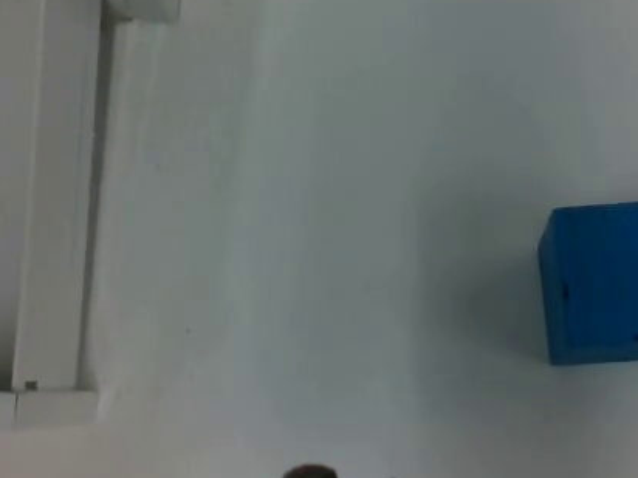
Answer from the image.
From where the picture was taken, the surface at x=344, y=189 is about 385 mm away.
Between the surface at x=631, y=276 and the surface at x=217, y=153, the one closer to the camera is the surface at x=631, y=276.
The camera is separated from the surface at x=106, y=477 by 367 mm.
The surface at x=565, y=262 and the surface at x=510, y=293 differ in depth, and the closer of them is the surface at x=565, y=262.
